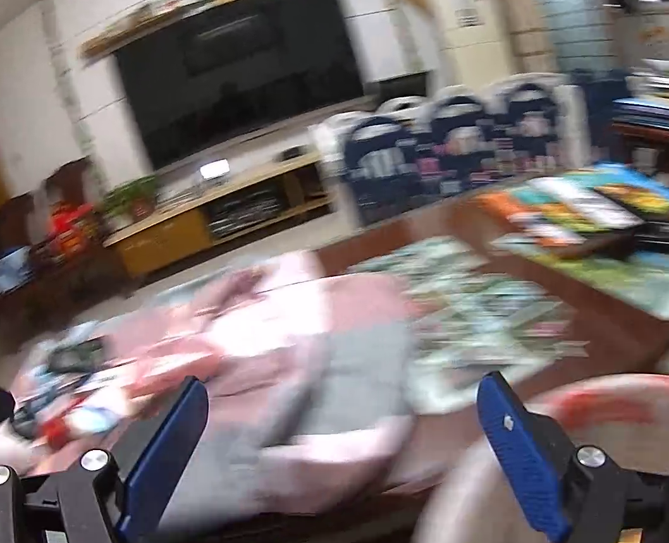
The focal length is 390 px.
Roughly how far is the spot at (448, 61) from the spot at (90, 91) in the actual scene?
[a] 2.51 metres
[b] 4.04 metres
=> [a]
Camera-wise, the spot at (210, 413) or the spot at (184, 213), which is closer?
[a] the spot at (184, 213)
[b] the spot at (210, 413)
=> [b]
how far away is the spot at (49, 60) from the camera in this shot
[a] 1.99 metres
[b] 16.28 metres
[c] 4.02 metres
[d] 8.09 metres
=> [a]
